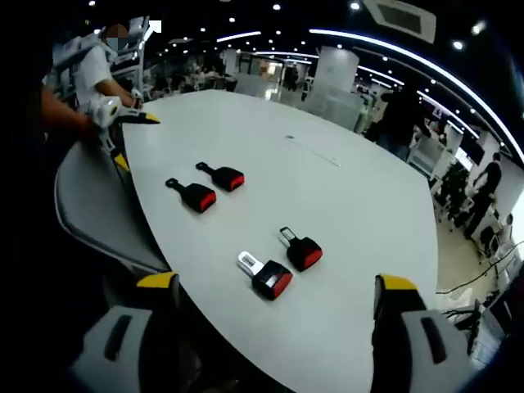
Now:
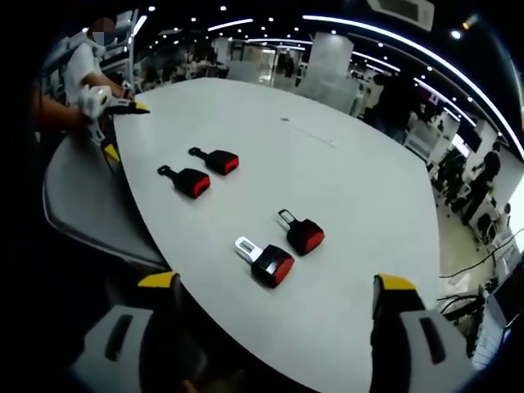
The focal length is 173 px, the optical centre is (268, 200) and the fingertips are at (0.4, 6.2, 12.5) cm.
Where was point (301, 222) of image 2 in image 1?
[301, 240]
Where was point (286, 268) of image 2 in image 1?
[285, 283]
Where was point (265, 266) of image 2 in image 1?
[265, 280]
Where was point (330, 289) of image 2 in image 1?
[327, 304]
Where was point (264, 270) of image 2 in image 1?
[264, 284]
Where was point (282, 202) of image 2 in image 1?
[284, 219]
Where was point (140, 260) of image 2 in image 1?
[147, 268]
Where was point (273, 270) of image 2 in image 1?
[272, 284]
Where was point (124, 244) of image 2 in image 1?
[132, 252]
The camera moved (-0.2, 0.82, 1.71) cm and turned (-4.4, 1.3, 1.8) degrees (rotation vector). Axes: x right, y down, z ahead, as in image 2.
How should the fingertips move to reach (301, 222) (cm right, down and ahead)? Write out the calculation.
In image 1: (301, 240)
Lens distortion: small
Corrected for the turn = (301, 240) rotated by (4.4, -1.3, -1.8) degrees = (298, 225)
Disparity in x = 298 - 301 = -3 px, too small to triangulate
Depth ≈ 28.3 cm
Right of the camera ≈ 5.6 cm
Down from the camera ≈ 3.7 cm
Offset = (right, down, depth) - fingertips = (5.6, 3.7, 28.3) - (0.4, 6.2, 12.5) = (5.2, -2.5, 15.8) cm
Between the fingers? no
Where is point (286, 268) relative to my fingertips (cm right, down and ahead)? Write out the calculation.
In image 1: (285, 283)
Lens distortion: small
Corrected for the turn = (285, 283) rotated by (4.4, -1.3, -1.8) degrees = (283, 267)
Disparity in x = 283 - 286 = -3 px, too small to triangulate
Depth ≈ 22.6 cm
Right of the camera ≈ 2.6 cm
Down from the camera ≈ 9.5 cm
Offset = (right, down, depth) - fingertips = (2.6, 9.5, 22.6) - (0.4, 6.2, 12.5) = (2.2, 3.3, 10.1) cm
Between the fingers? no
